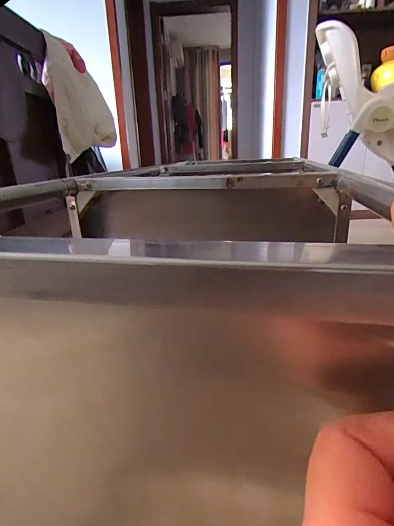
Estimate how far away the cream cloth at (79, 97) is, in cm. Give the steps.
Endpoints: (42, 30), (80, 155)
Actual size ≈ 49.6 cm
Size in the image = √((80 - 42)² + (155 - 30)²) = 131 px
Focal length ≈ 320 px
Depth = focal length × actual size / size in the image = 320 × 49.6 / 131 = 121.2 cm
